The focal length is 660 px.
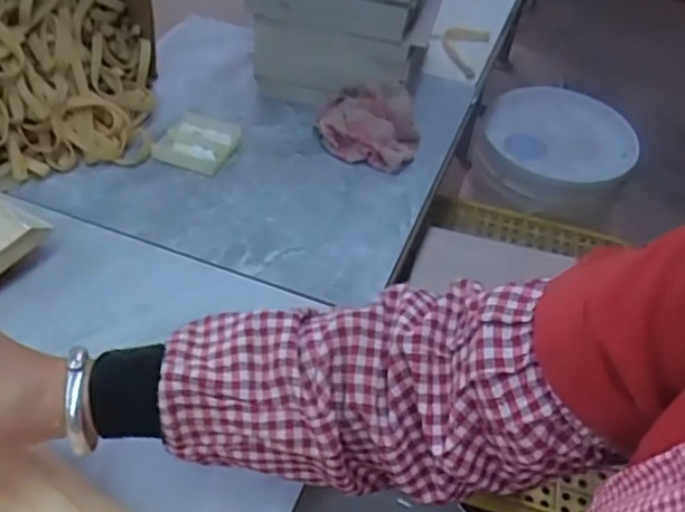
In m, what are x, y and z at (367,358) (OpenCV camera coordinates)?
(0.013, 0.055, 0.354)

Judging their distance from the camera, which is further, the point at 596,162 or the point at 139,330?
the point at 596,162

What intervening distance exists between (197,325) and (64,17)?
458mm

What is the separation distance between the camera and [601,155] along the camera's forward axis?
127.5 cm

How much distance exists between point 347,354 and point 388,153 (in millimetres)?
366

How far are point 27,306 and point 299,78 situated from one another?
378mm

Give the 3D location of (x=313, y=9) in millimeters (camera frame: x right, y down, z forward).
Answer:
(-29, -254, 681)

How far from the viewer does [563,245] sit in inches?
48.29

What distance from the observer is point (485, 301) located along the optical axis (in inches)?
12.71

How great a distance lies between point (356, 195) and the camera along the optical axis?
0.667 m

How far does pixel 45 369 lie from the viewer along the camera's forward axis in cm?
36.6

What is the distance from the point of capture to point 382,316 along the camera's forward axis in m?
0.367

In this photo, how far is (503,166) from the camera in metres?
1.279

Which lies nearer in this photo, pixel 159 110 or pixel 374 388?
pixel 374 388

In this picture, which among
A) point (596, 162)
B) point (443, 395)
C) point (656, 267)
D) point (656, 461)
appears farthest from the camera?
point (596, 162)

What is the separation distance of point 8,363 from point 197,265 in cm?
23.8

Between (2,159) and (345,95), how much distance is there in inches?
13.95

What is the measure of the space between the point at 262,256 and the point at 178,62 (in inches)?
12.98

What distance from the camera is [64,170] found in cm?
65.8

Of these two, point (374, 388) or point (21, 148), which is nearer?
point (374, 388)

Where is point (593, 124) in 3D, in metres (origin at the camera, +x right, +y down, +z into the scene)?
(0.481, -0.252, 1.269)

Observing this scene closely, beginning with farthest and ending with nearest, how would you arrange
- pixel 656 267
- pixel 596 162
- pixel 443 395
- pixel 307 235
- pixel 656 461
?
pixel 596 162 → pixel 307 235 → pixel 443 395 → pixel 656 267 → pixel 656 461

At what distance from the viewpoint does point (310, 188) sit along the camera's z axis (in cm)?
66.4
